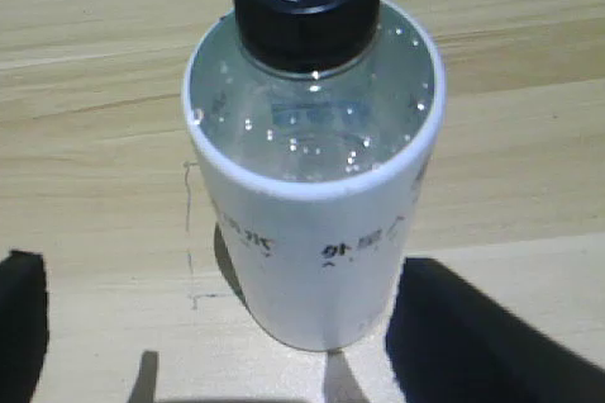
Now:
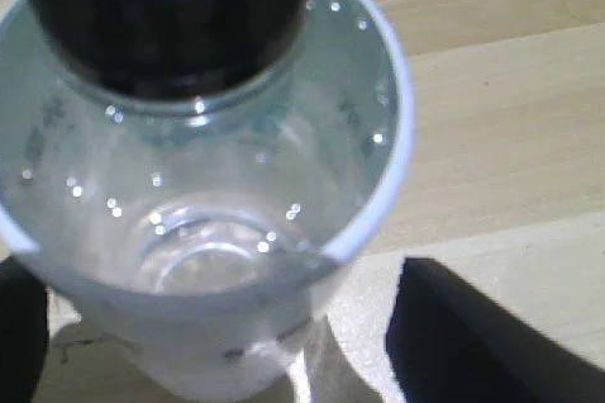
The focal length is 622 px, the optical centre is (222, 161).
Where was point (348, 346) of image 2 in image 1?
hidden
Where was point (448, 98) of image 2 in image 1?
[519, 126]
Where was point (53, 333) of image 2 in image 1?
[187, 287]
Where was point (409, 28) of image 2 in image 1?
[488, 69]
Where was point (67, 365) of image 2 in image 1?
[196, 311]
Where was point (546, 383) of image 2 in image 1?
on the gripper
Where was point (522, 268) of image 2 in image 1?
[575, 267]
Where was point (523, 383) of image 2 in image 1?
on the gripper
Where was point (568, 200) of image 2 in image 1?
out of view
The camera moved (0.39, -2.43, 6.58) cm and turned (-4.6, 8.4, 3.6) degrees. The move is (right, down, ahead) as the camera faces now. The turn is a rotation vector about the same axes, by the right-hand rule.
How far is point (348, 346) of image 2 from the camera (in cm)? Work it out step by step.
In image 1: hidden, so can't triangulate
Depth by eye: about 21.8 cm
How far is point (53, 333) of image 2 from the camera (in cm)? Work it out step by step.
In image 1: (187, 287)
Lens distortion: small
Corrected for the turn = (187, 287) rotated by (4.6, -8.4, -3.6) degrees = (102, 242)
Parallax in y = 242 - 333 = -91 px
Pixels from centre = 242 - 161 = 81 px
Depth = (focal length * move down - pixels from centre * move ahead) / parallax = (622 * (-2.43) - 81 * 6.58) / (-91) = (-1511.46 - 532.98) / (-91) = -2044.44 / (-91) = 22.5 cm
